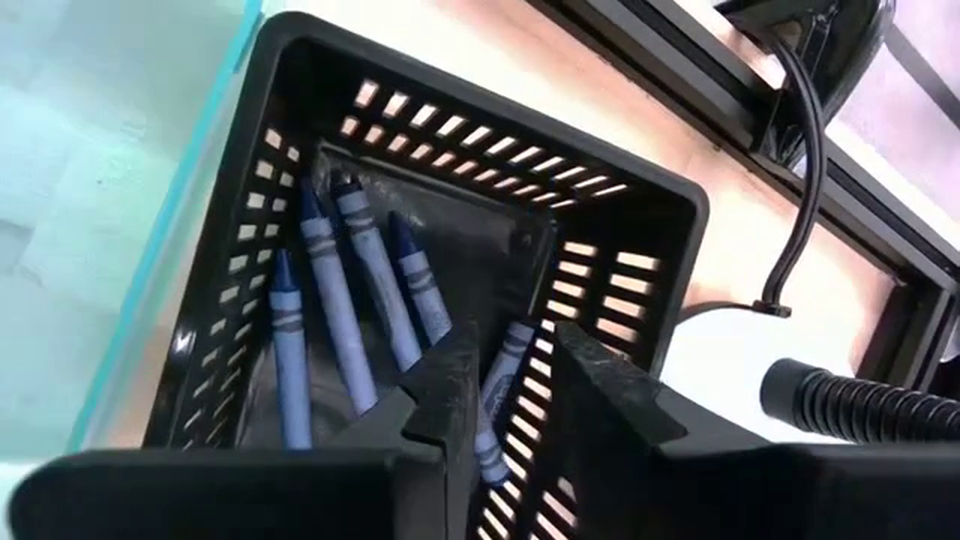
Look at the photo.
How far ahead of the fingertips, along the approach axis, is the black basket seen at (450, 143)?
Around 0.035 m to go.

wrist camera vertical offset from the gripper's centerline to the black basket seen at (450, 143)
Should be 0.041 m up.

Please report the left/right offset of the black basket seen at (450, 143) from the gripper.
For the black basket seen at (450, 143): 0.018 m left.

